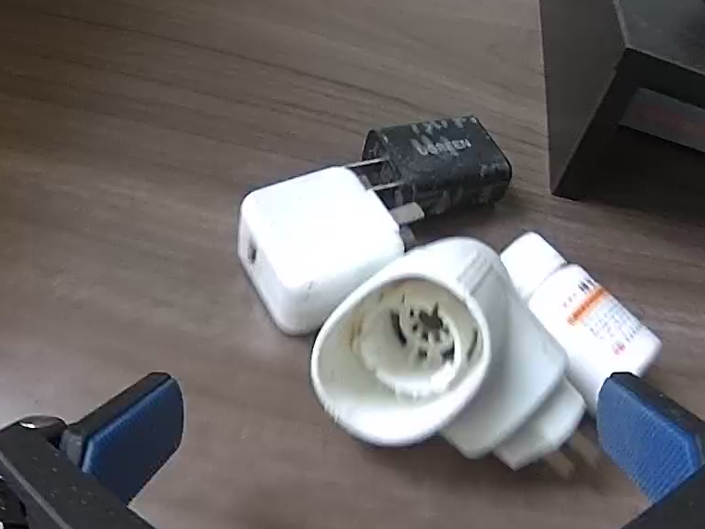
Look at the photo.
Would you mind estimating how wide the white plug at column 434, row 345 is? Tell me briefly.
Around 0.057 metres, I'd say.
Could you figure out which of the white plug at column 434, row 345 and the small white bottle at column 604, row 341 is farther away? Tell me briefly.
The small white bottle.
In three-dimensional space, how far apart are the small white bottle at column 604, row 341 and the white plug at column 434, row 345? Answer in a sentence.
I get 0.062 metres.
